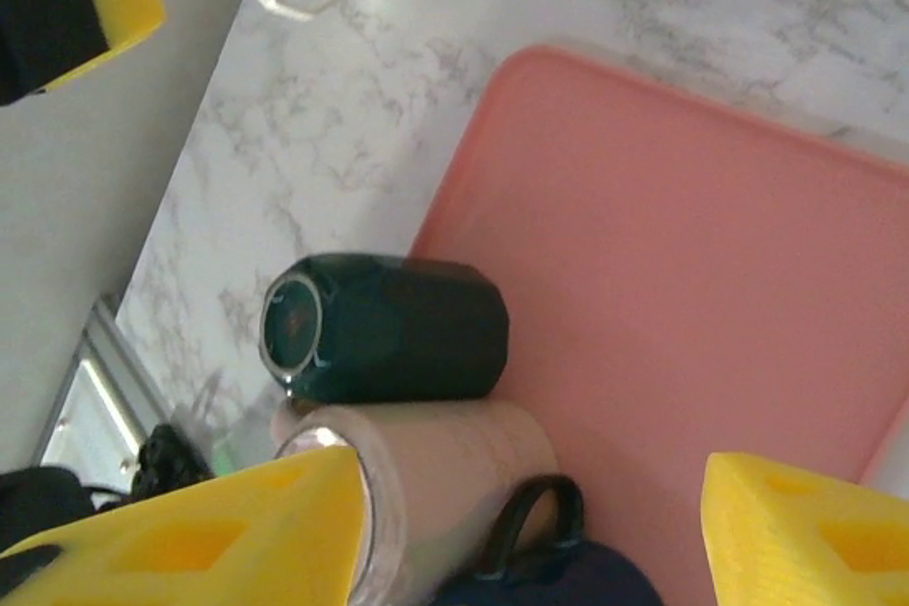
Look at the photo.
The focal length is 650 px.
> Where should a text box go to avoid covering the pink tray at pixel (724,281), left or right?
left
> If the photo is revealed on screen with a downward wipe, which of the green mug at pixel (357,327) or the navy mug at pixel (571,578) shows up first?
the green mug
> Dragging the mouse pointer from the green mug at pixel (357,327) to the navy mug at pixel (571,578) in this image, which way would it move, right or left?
right
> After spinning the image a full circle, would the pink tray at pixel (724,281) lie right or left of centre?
right
